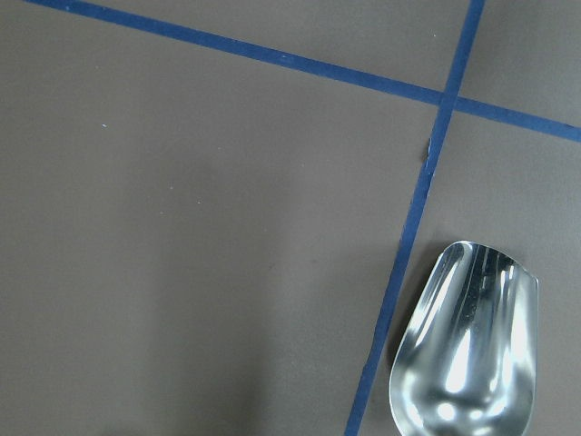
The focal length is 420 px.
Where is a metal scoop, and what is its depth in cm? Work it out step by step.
Position in the image: (463, 381)
Edge pixels: (403, 338), (536, 341)
Size in the image = sqrt((536 - 403)^2 + (341 - 338)^2) = 133 px
True size: about 9.3 cm
Distance from the camera = focal length * true size / size in the image = 420 * 9.3 / 133 = 29.4 cm
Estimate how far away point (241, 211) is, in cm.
31.4
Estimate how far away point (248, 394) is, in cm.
32.5
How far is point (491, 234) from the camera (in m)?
0.31
